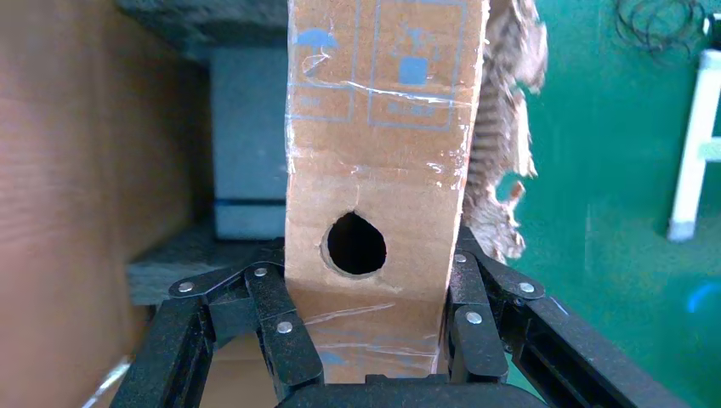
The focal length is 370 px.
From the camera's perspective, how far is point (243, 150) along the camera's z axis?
0.386 metres

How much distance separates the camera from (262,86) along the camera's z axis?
14.59 inches

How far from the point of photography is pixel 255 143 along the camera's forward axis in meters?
0.385

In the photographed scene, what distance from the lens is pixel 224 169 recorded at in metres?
0.389

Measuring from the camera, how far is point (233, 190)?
0.394m

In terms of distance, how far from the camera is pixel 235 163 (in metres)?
0.388
